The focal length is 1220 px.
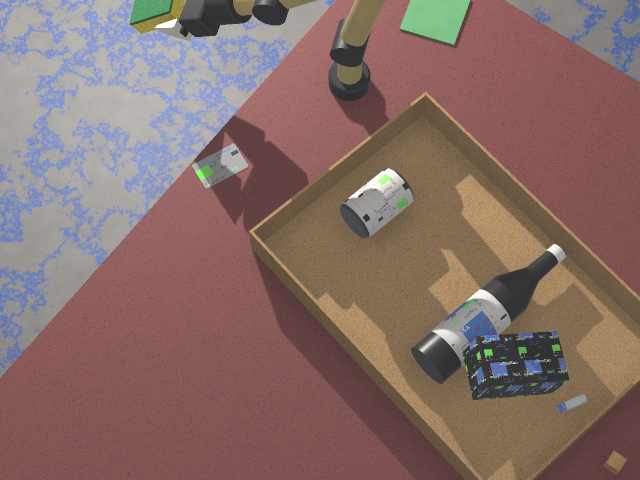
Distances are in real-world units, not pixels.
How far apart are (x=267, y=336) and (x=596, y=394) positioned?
0.55m

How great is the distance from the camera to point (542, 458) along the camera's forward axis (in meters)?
1.94

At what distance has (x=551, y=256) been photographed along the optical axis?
2.02 metres

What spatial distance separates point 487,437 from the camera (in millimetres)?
1956

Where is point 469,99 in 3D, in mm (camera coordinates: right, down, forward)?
(269, -253, 2199)

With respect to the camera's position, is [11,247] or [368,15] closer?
[368,15]

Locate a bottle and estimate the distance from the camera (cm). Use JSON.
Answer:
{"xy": [482, 316], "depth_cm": 195.5}

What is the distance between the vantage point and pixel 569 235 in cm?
201.9

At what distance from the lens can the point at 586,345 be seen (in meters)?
2.01

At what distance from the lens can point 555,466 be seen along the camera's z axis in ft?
6.37

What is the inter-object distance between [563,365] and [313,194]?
1.684 ft

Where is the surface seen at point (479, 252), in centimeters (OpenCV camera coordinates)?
(27.2, 2.1, 208.0)

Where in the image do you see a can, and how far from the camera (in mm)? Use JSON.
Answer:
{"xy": [377, 203], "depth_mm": 2038}

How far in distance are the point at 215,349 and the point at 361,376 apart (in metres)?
0.24

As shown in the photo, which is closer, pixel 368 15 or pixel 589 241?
pixel 368 15

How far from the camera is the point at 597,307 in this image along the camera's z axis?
2040 mm

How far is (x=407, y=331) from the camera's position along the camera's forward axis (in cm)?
202.6

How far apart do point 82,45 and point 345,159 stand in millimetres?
1375

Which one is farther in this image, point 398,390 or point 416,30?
point 416,30
